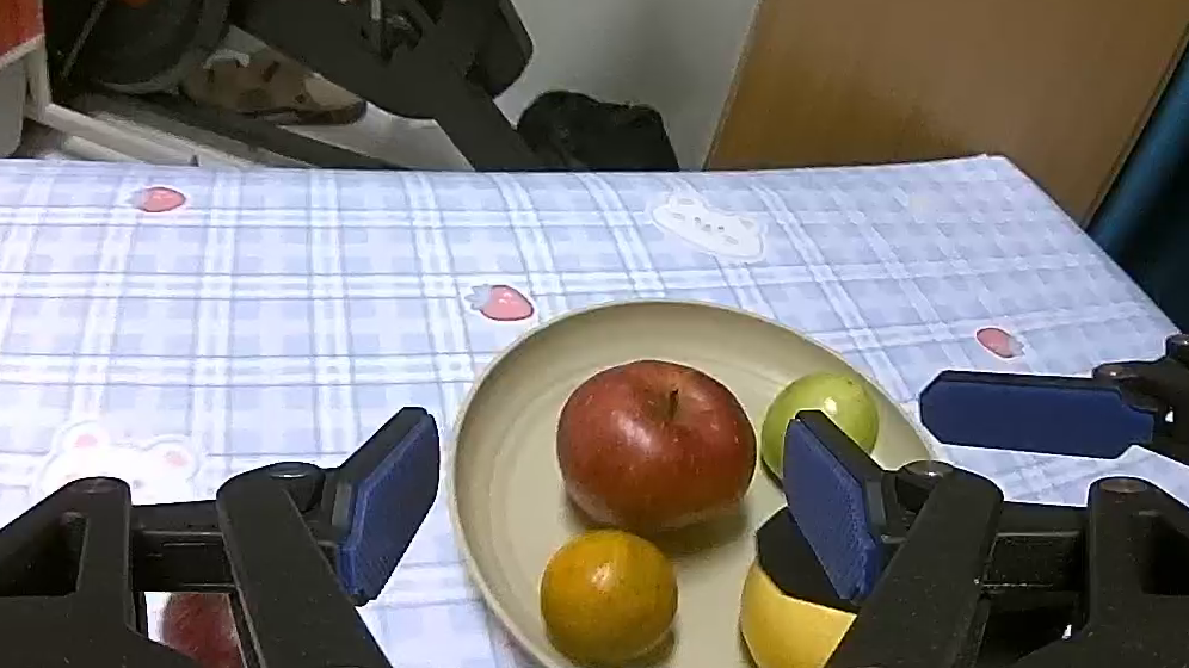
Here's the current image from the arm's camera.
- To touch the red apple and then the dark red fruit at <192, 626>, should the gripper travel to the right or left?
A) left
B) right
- A
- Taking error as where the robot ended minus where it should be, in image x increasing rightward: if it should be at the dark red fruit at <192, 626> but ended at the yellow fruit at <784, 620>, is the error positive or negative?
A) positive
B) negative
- A
